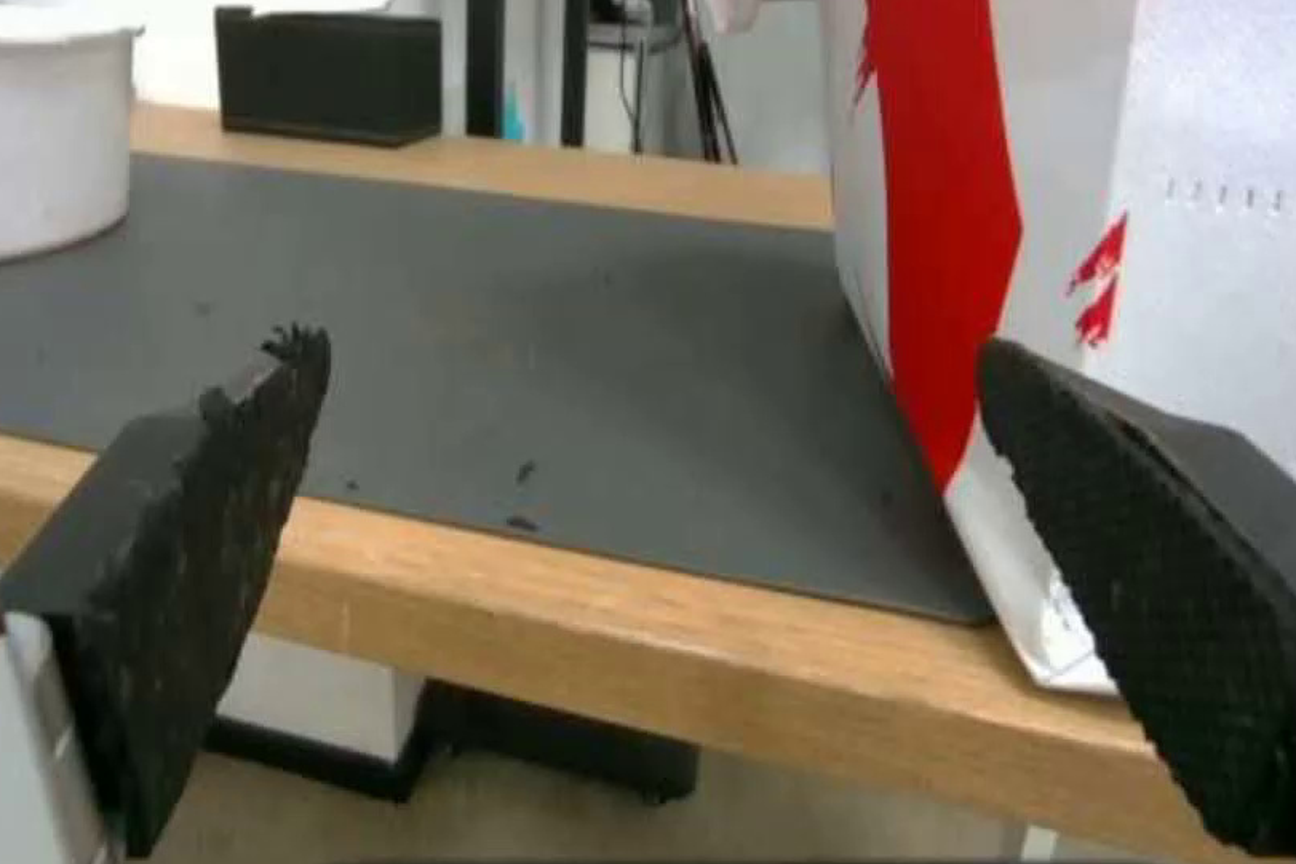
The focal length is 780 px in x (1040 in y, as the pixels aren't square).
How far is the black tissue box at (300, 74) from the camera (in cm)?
79.4
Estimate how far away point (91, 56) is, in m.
0.421
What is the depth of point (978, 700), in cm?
21.6
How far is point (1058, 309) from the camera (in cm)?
19.1
